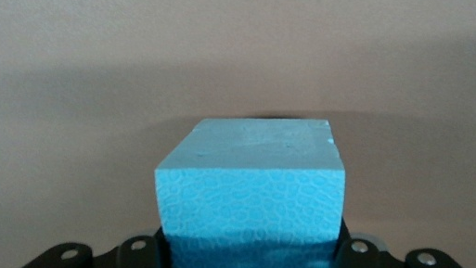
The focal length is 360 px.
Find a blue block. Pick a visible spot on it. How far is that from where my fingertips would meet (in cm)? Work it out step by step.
Where the fingertips would meet: at (259, 224), depth ≈ 16.4 cm
Blue block: at (251, 188), depth ≈ 11.3 cm
Forward = object depth - fingertip depth = 11.3 - 16.4 = -5.1 cm
Right of the fingertips ≈ 0.1 cm
Down from the fingertips ≈ -3.1 cm
Straight-line distance = sqrt(forward^2 + right^2 + down^2) = sqrt((-5.1)^2 + 0.1^2 + (-3.1)^2) = 6.0 cm
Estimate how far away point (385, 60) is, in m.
0.191
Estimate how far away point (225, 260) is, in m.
0.119
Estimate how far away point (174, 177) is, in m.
0.112
